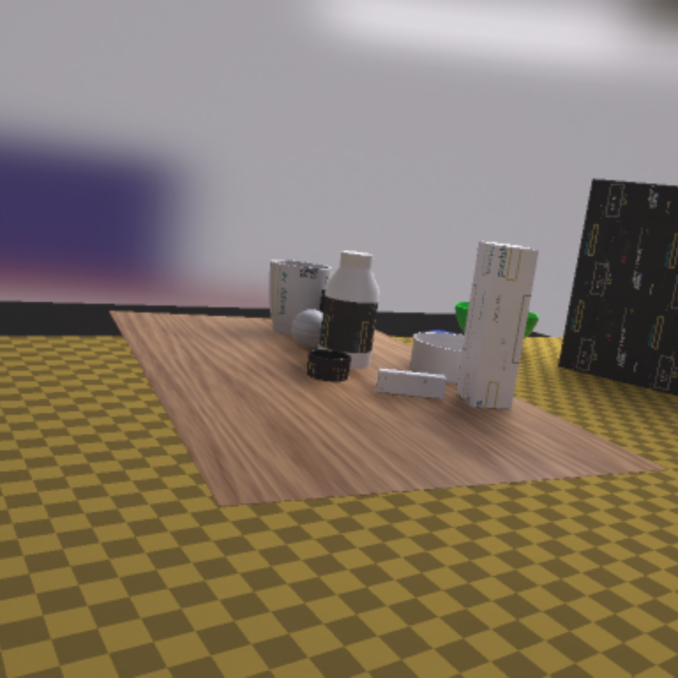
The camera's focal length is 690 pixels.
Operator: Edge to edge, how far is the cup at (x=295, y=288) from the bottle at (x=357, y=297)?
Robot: Approx. 3.0 inches.
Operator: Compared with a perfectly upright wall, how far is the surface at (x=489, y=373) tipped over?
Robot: Approx. 0 deg.
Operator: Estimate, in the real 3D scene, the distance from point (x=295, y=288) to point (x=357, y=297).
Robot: Approx. 5.1 inches.
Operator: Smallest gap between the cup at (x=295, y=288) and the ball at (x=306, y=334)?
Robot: Approx. 1.3 inches.
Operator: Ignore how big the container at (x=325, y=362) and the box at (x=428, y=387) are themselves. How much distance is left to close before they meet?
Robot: Approx. 1.2 inches.
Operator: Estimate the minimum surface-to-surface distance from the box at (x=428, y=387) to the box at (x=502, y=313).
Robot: Approx. 0.7 inches.
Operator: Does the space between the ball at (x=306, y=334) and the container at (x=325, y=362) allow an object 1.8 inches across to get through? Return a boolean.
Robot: True
